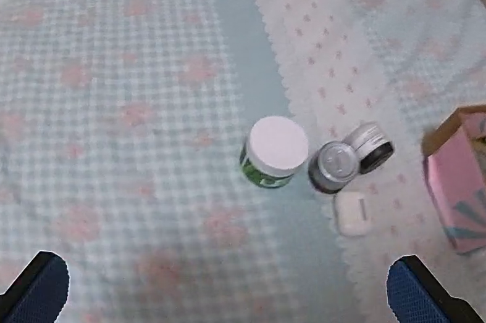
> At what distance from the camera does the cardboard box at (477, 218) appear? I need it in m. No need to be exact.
0.39 m or so.
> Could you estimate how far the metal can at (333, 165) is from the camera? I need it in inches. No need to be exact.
Somewhere near 17 in.
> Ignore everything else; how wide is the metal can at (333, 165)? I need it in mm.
Looks like 65 mm.
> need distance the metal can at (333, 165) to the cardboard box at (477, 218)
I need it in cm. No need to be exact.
It comes to 20 cm.
